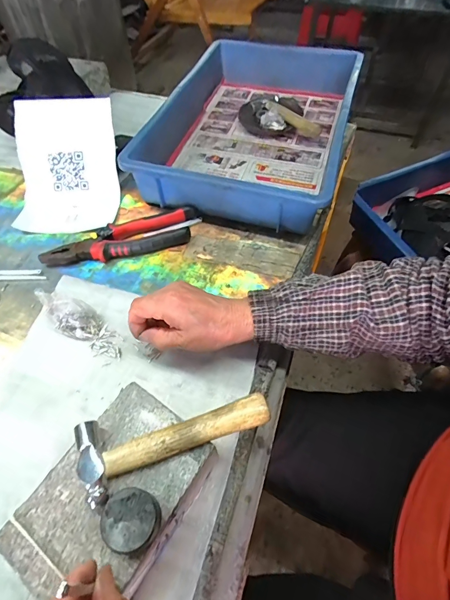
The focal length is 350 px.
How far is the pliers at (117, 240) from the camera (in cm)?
48.3
